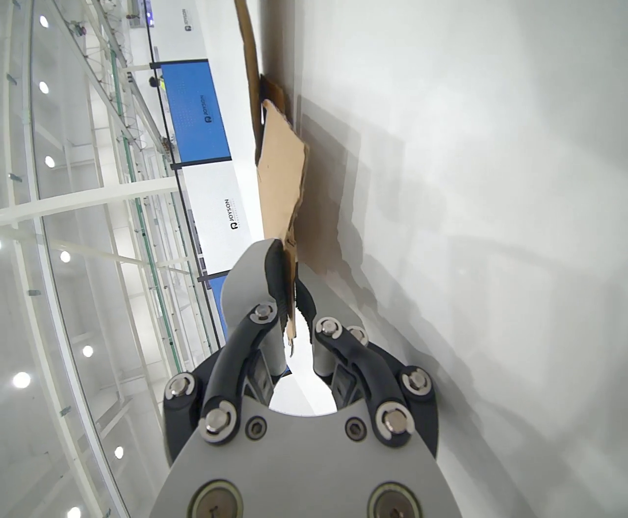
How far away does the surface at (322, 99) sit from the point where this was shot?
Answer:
10.2 centimetres
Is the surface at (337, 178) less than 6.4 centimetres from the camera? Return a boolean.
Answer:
false
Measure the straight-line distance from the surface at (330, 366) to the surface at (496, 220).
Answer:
7.0 centimetres
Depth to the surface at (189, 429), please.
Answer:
6.1 centimetres
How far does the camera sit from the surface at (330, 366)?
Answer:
8.9 centimetres
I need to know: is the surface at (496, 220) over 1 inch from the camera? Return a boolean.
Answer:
true
